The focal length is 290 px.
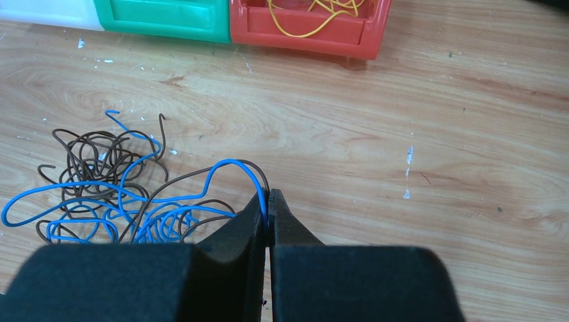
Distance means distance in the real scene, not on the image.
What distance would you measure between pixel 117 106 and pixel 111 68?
4.5 cm

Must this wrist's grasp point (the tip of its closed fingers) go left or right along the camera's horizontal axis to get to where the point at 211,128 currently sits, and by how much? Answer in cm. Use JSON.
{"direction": "left", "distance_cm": 5.4}

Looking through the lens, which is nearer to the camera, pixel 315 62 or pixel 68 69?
pixel 315 62

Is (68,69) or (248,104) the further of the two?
(68,69)

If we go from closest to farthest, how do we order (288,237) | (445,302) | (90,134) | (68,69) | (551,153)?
(445,302) < (288,237) < (551,153) < (90,134) < (68,69)

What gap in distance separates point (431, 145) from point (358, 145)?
0.186ft

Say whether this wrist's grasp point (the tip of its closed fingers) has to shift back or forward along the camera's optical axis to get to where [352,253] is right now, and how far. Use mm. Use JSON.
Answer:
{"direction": "back", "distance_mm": 115}

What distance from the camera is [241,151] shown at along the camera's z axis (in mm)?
237

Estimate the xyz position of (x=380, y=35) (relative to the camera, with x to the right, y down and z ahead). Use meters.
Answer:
(0.074, -0.092, 0.214)

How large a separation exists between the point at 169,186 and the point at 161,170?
0.015 meters

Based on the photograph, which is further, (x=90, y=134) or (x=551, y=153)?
(x=90, y=134)

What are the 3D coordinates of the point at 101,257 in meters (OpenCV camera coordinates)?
(-0.021, 0.011, 0.033)

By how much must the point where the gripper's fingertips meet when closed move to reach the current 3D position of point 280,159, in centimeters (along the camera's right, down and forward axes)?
(0.5, -2.0, 8.3)

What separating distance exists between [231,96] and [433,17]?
20.1 centimetres

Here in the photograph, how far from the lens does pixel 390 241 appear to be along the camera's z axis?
0.205m

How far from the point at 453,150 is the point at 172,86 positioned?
9.63 inches

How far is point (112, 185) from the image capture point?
0.752 feet

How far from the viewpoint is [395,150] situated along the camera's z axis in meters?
0.227

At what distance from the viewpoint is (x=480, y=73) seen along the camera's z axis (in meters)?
0.242

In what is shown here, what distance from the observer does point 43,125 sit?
0.262 metres

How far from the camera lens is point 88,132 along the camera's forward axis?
25.6 cm

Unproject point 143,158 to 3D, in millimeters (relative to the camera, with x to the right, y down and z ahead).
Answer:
(-114, -1, 237)

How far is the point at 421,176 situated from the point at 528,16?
186 millimetres

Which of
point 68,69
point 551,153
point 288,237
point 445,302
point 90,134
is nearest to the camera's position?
point 445,302

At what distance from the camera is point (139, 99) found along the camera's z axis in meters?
0.263

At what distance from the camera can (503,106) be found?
231 mm

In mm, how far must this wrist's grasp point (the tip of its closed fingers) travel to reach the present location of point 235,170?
89
